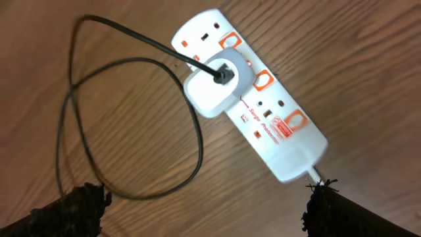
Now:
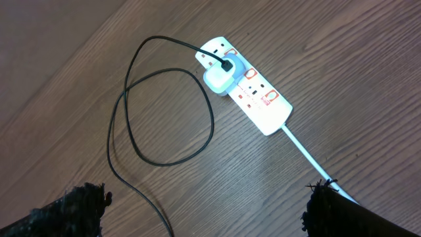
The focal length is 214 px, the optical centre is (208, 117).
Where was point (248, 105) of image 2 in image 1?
[257, 134]
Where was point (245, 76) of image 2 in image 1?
[254, 86]
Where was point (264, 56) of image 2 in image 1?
[285, 45]
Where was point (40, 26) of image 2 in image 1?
out of view
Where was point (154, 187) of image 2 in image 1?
[125, 223]
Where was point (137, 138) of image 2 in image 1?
[98, 158]
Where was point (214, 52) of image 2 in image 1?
[203, 40]
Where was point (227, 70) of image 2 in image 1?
[224, 83]
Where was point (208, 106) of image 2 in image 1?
[194, 121]
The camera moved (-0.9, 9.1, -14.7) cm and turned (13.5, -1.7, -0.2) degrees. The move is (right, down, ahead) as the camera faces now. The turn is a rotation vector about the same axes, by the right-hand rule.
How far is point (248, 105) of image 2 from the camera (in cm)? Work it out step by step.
In image 1: (257, 134)
Lens distortion: small
With the camera's turn undone = (257, 134) rotated by (-13.5, 1.7, 0.2) degrees = (266, 187)
Shift in y = 187 − 105 = 82 px
Pixels from centre = 187 − 117 = 70 px
Depth = (focal length × move down − pixels from centre × move ahead) / shift = (214 × 9.1 − 70 × (-14.7)) / 82 = (1947.4 − (-1029)) / 82 = 2976.4 / 82 = 36.3 cm
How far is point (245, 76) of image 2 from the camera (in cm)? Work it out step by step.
In image 1: (254, 86)
Lens distortion: small
With the camera's turn undone = (254, 86) rotated by (-13.5, 1.7, 0.2) degrees = (260, 137)
Shift in y = 137 − 76 = 61 px
Pixels from centre = 137 − 117 = 20 px
Depth = (focal length × move down − pixels from centre × move ahead) / shift = (214 × 9.1 − 20 × (-14.7)) / 61 = (1947.4 − (-294)) / 61 = 2241.4 / 61 = 36.7 cm
